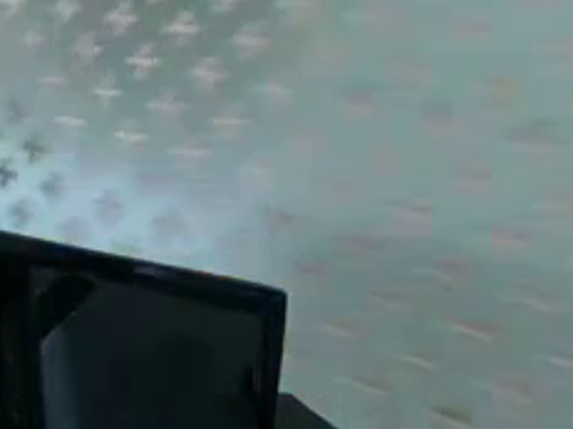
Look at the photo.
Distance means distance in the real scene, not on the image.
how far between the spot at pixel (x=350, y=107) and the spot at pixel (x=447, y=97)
about 1.7 cm
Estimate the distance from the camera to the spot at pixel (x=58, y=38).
about 18.0 cm
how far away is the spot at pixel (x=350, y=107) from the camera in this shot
about 15.3 cm
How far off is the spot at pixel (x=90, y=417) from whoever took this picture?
about 13.4 cm
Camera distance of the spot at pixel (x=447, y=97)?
about 14.6 cm
